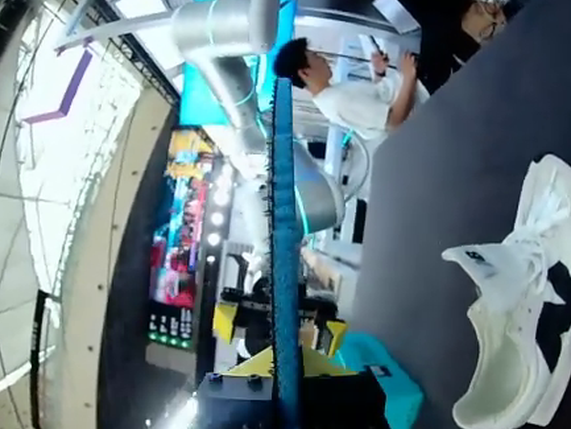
How much extra depth does the point at [118, 277] have over the point at [85, 137]?
The point at [118, 277] is farther by 1.04m.
Is the distance from the camera to the point at [62, 301] greater than the distance to the point at [133, 211]? (yes/no)
No
Looking at this photo, what's the depth of the point at [321, 236]?
The depth is 2.16m.
